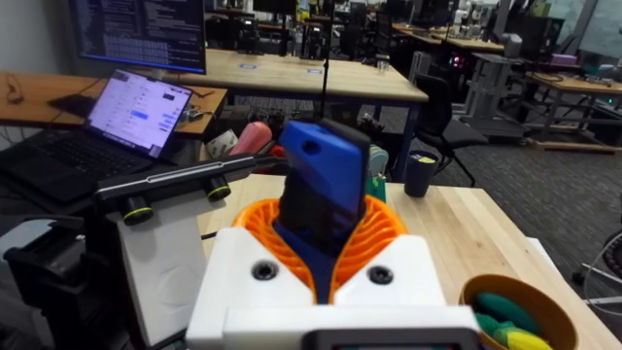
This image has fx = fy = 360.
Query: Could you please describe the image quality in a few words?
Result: Indoor lighting, slightly soft and blurry
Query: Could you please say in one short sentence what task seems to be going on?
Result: The gripper is holding a blue and black object above a wooden table.
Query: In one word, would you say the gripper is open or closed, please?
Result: Closed
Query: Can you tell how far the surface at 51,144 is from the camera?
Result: 36.7 inches
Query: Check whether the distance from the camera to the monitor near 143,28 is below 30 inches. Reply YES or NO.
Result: NO
